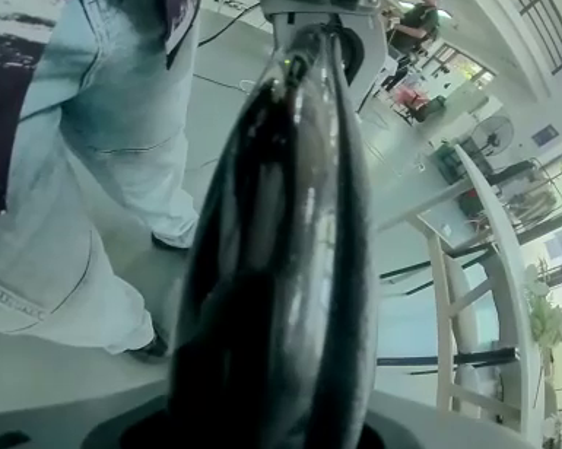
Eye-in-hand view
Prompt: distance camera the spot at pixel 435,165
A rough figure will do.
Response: 3.7 metres.

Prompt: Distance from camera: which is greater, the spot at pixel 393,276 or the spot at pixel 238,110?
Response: The spot at pixel 238,110.

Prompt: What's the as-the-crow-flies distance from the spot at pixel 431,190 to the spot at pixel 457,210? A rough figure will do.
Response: 0.9 metres.

